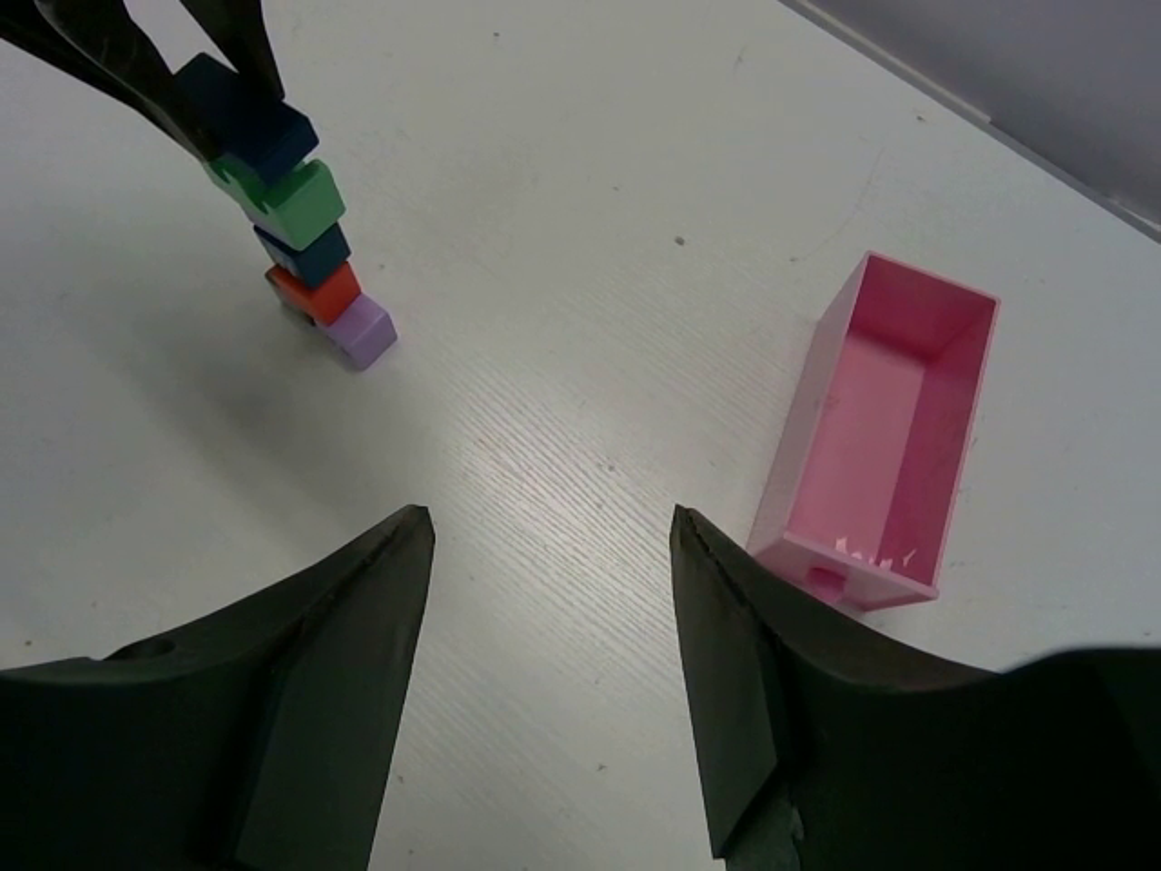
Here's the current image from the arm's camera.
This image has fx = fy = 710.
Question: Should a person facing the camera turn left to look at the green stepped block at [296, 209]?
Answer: no

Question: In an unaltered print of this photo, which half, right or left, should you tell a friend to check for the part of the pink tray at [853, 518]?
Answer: right

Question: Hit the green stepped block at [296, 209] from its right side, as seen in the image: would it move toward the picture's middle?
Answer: no

